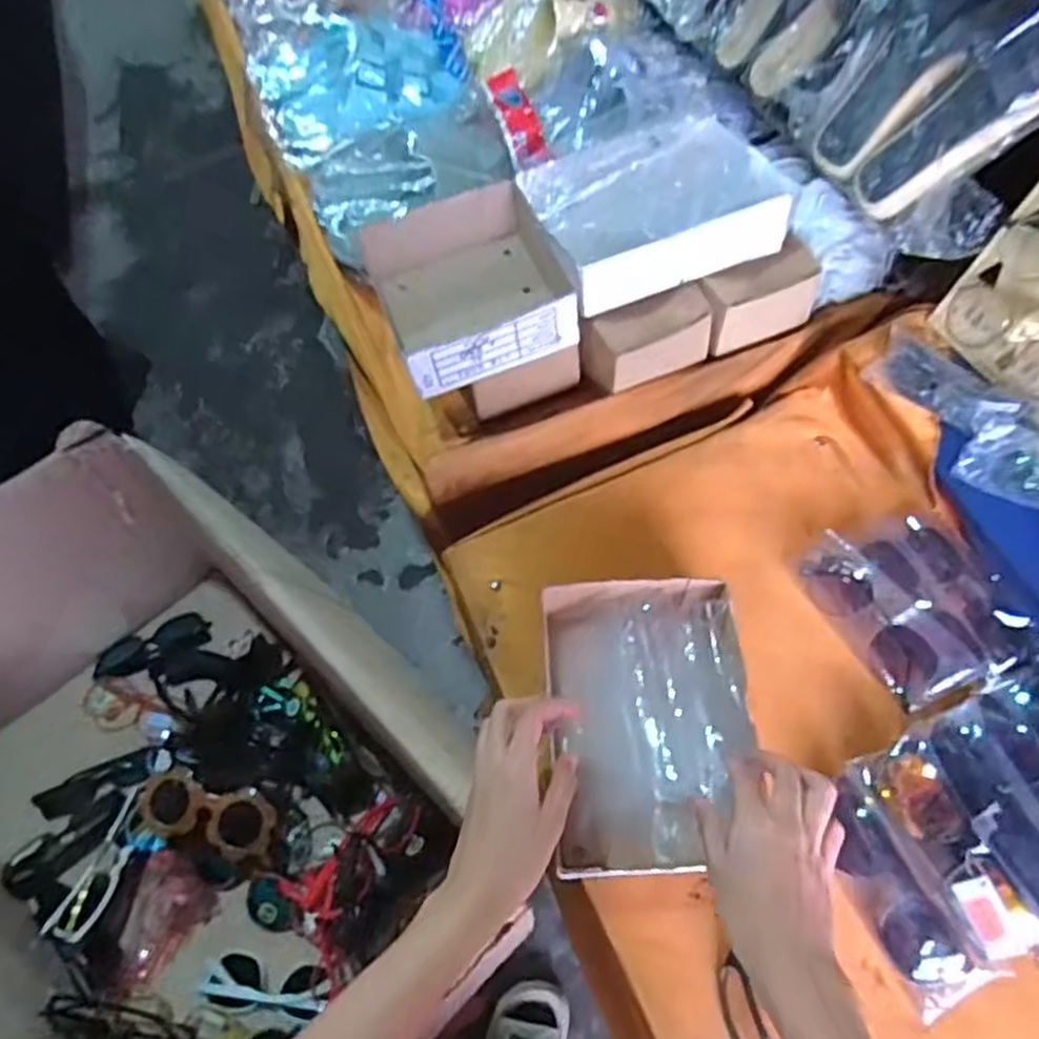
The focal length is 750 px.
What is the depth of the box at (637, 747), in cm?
56.0
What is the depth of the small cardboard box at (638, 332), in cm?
70.9
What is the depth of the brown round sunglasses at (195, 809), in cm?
69.7
